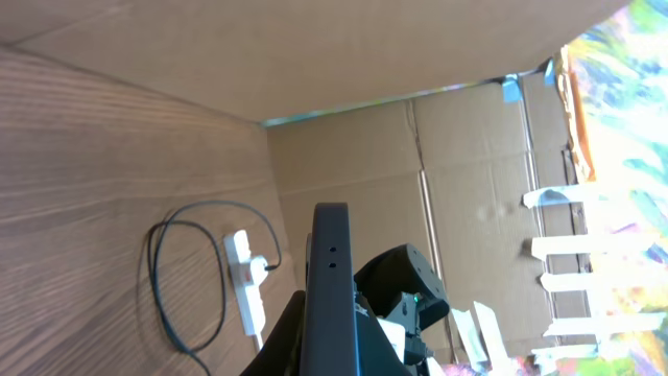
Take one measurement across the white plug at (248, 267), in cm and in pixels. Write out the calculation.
Actual size ≈ 20.6 cm
Opposite edges: (240, 230), (262, 326)
Apparent size = √((262 − 240)² + (326 − 230)²) = 98 px
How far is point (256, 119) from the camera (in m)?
0.919
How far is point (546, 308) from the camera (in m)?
0.991
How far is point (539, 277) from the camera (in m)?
0.985
